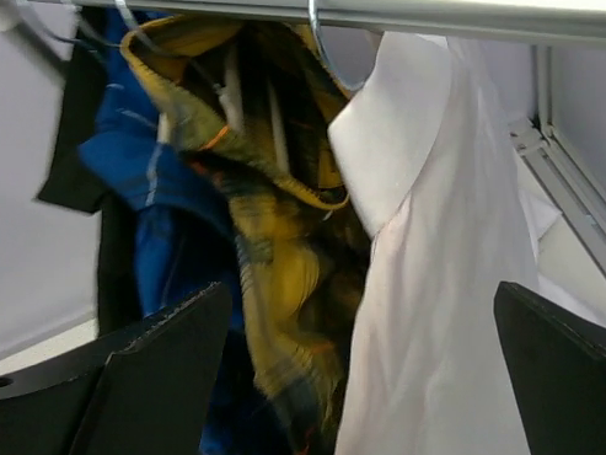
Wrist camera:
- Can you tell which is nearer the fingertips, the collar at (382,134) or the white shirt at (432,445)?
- the collar
